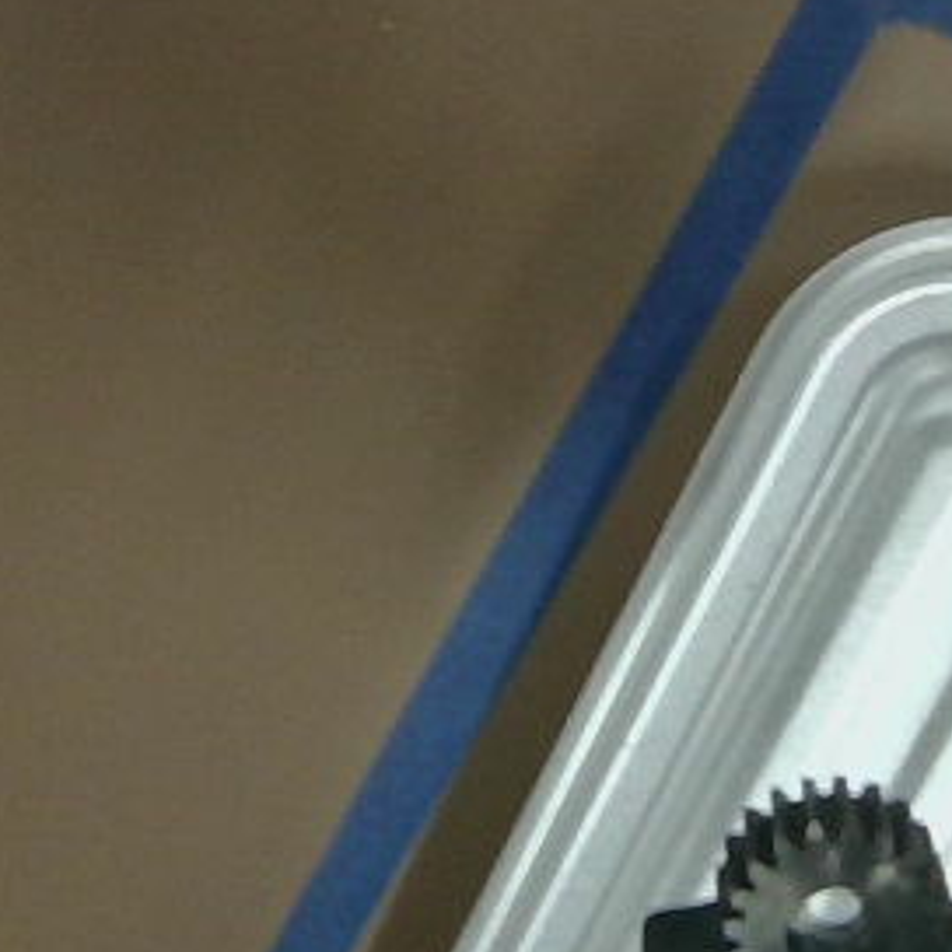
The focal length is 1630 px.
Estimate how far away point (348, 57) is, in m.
0.200
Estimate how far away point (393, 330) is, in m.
0.206
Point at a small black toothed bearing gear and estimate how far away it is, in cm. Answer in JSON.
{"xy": [831, 876], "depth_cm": 16.3}
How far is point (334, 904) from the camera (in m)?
0.221
